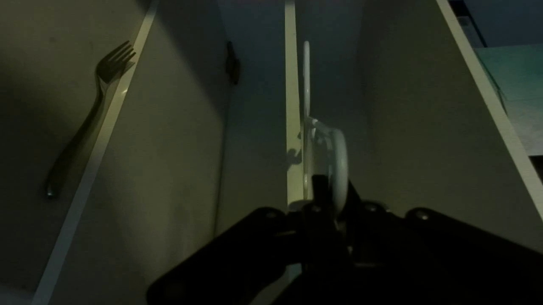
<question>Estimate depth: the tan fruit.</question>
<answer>Tan fruit not found.</answer>
